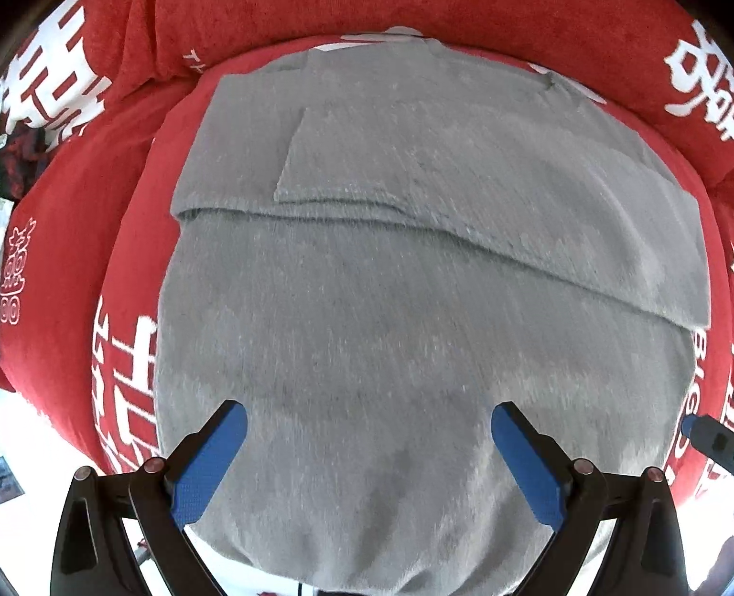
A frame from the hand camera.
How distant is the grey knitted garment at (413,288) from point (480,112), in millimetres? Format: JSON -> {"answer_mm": 137}
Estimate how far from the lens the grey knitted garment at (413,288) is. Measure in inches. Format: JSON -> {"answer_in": 6.2}
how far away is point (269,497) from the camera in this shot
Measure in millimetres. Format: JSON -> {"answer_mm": 147}
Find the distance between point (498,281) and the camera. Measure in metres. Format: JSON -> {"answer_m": 0.156}
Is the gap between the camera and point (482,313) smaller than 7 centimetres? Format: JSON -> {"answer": false}
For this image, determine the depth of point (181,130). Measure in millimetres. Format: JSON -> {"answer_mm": 218}
